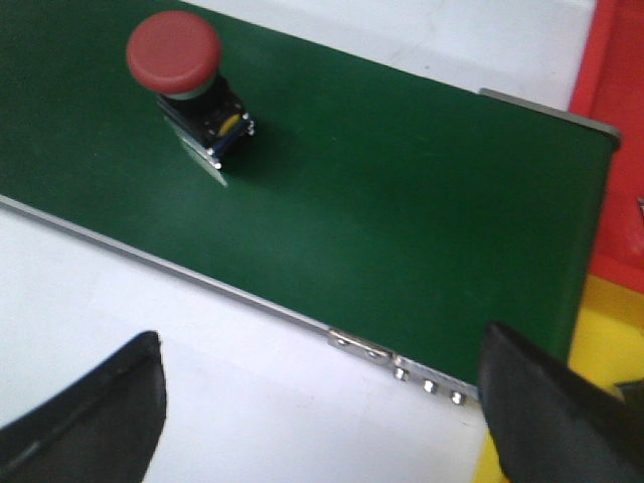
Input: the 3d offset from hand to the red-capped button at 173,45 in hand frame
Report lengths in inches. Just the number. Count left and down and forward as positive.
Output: [2.3, -2.7, 4.0]
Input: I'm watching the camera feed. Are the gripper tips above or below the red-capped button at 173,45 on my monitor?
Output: below
